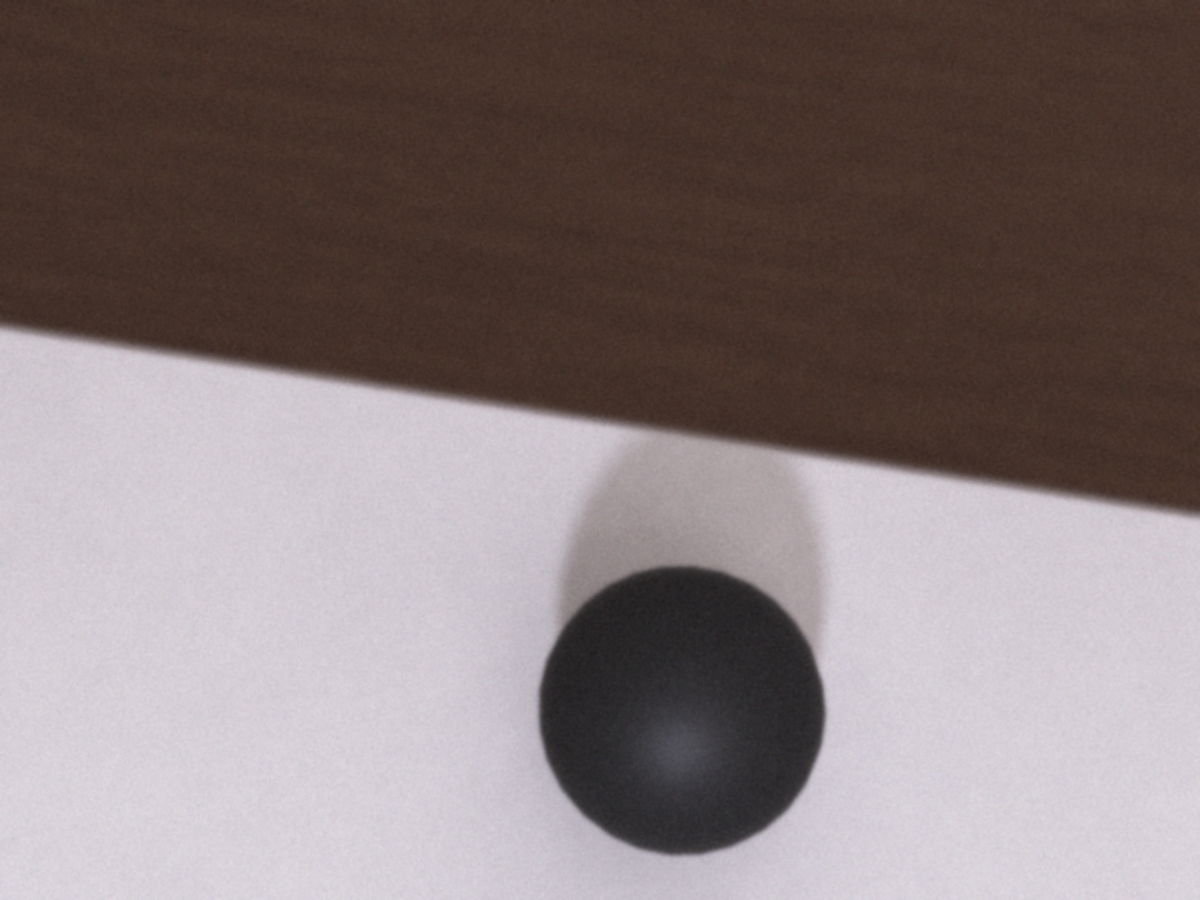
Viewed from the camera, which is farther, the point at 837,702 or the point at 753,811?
the point at 837,702

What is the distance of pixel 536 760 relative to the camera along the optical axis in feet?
0.854

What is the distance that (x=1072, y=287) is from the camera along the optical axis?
3.738 ft

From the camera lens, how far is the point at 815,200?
3.842ft

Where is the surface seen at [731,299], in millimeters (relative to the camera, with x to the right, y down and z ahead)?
(85, -97, 1131)

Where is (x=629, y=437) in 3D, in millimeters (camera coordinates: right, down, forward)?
(5, -2, 288)

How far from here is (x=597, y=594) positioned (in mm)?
242

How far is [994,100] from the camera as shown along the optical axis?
121.5cm

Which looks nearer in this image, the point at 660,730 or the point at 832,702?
the point at 660,730

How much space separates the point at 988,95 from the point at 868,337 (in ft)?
0.732

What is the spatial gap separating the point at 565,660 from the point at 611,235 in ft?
3.070

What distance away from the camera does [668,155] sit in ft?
3.897

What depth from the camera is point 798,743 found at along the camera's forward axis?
0.230 meters

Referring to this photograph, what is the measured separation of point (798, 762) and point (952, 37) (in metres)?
1.088

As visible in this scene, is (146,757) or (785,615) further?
(146,757)

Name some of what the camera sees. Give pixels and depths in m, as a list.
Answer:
- ball [681, 710]: 0.224 m

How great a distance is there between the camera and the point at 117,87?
121.0cm

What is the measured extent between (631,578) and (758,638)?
0.068 ft
